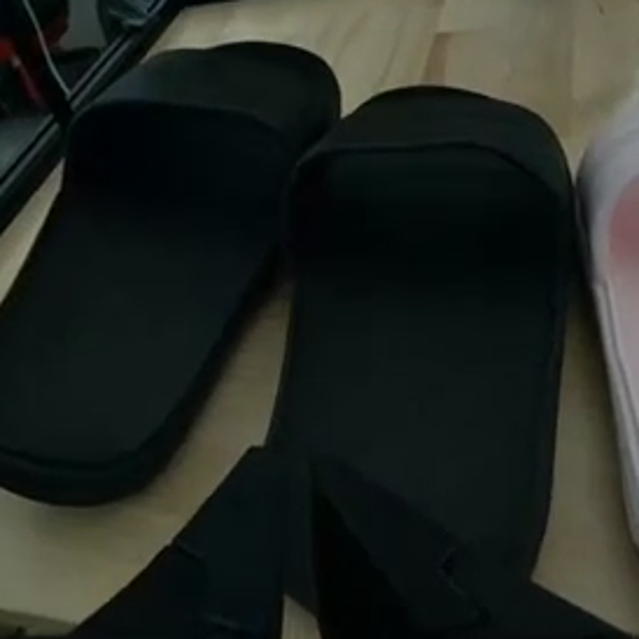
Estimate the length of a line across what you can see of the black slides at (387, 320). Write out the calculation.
Real span ≈ 10.0 cm
Endpoints: (291, 309), (562, 342)
Span in pixels = √((562 - 291)² + (342 - 309)²) = 273 px
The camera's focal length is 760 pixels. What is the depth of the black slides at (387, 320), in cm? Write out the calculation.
Depth = focal length × real span / span in pixels = 760 × 10.0 / 273 = 27.8 cm
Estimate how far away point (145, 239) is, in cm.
34.1
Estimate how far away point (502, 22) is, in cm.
53.7
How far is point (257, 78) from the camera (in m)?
0.348
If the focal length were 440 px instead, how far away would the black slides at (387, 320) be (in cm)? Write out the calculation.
Depth = focal length × real span / span in pixels = 440 × 10.0 / 273 = 16.1 cm
